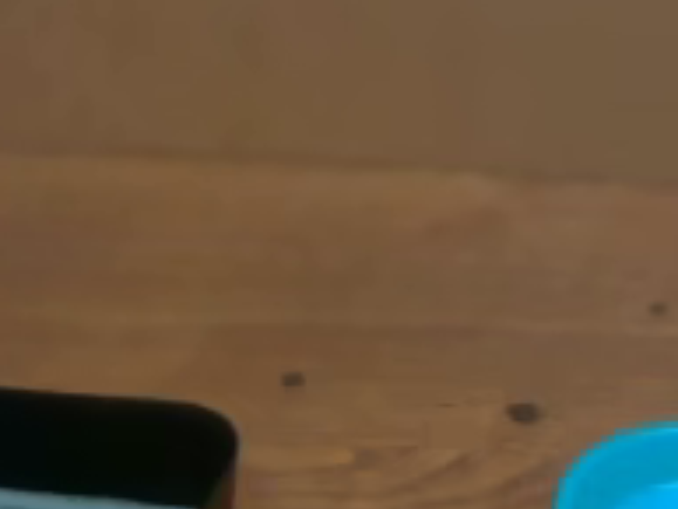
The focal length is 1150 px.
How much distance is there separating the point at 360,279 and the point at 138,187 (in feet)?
0.506

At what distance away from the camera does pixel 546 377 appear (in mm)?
435

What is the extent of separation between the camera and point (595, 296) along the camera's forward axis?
19.22 inches

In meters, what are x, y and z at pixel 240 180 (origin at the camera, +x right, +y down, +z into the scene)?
(-0.046, -0.037, 0.616)

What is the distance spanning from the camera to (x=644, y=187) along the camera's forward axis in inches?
23.10

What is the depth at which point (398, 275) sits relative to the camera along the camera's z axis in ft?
1.695

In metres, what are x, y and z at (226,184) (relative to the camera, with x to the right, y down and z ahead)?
(-0.053, -0.035, 0.617)

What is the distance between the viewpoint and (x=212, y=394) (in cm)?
44.4

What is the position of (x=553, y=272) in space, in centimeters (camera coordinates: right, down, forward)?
(9.7, 0.8, 51.1)

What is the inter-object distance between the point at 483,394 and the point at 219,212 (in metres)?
0.205

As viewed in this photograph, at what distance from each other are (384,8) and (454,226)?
0.114 m

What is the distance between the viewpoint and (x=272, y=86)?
61.2 cm

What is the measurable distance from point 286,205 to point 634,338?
0.202 metres

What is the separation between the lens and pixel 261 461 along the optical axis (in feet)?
1.323

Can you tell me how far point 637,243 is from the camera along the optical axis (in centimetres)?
53.0

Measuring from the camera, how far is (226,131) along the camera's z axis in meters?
0.630
